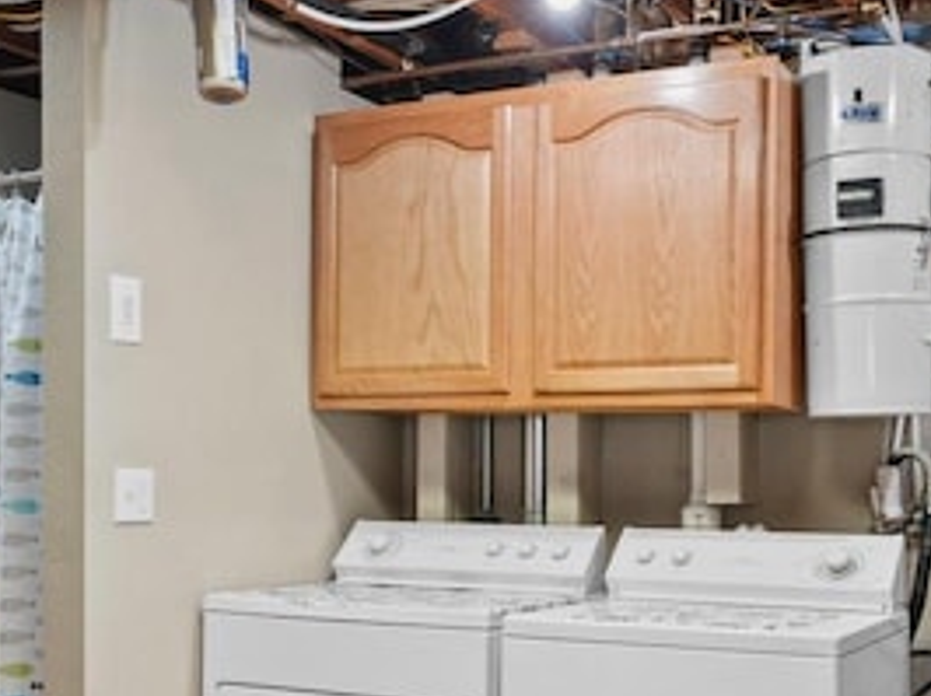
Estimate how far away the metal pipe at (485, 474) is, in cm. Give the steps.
Edges: (486, 414), (485, 521)
True size: about 29.0 cm
Apparent size = sqrt((486 - 485)^2 + (521 - 414)^2) = 107 px
Focal length: about 1310 px
Distance from the camera = focal length * true size / apparent size = 1310 * 29.0 / 107 = 355.0 cm
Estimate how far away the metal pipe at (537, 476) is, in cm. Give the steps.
Edges: (536, 414), (536, 524)
True size: about 28.9 cm
Apparent size = 524 - 414 = 110 px
Distance from the camera = focal length * true size / apparent size = 1310 * 28.9 / 110 = 344.2 cm
